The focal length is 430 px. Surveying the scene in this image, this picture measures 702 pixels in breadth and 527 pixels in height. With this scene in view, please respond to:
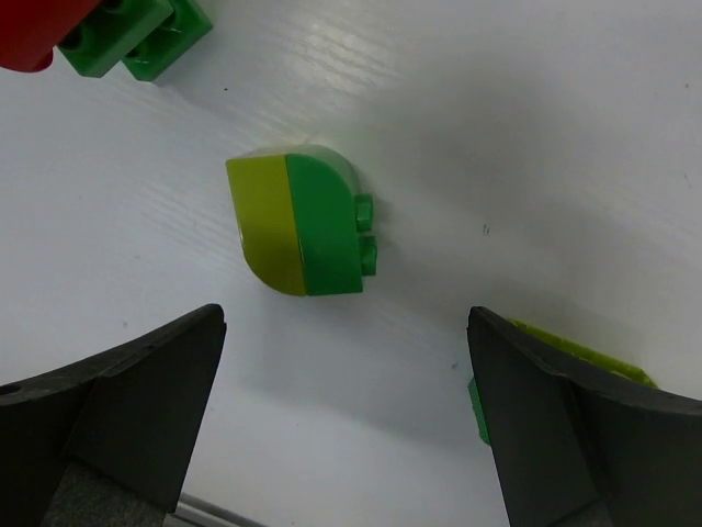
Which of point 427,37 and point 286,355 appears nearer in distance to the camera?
point 427,37

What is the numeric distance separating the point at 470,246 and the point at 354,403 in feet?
0.295

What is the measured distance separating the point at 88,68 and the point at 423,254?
0.410ft

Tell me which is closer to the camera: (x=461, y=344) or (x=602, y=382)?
(x=602, y=382)

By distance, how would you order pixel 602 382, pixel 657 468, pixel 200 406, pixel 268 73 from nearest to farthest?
pixel 657 468 → pixel 602 382 → pixel 200 406 → pixel 268 73

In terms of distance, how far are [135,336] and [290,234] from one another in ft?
0.351

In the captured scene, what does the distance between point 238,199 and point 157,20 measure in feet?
0.179

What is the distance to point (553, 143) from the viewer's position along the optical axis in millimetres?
153

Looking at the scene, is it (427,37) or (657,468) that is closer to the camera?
(657,468)

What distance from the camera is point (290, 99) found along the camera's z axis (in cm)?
15.4

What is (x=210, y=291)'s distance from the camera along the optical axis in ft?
0.604

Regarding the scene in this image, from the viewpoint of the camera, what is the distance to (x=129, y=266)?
0.183 m

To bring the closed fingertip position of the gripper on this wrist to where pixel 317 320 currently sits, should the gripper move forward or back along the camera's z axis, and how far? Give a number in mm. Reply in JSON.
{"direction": "forward", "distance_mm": 36}

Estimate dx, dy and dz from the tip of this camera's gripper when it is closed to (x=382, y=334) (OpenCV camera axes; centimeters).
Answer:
(1.5, 1.3, 3.6)

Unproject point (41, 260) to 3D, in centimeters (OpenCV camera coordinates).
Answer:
(-13.9, 0.0, 18.5)

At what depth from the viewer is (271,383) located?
0.199 meters

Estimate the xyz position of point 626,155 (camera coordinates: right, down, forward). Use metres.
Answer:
(0.095, -0.037, 0.152)

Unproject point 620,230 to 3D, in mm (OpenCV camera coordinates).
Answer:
(98, -11, 161)

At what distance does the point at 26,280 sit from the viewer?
7.45 inches

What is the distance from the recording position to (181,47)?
0.146 m

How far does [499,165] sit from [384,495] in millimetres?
171

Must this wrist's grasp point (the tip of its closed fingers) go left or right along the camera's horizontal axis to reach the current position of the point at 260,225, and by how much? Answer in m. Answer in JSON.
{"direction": "left", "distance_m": 0.026}

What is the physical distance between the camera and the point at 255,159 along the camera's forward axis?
0.132 metres

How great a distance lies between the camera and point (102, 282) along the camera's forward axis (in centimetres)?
18.7

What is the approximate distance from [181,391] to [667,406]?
10.9 centimetres

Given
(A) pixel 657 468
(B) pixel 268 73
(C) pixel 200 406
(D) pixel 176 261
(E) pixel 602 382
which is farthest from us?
(D) pixel 176 261

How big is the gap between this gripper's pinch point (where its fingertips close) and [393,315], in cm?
3.8
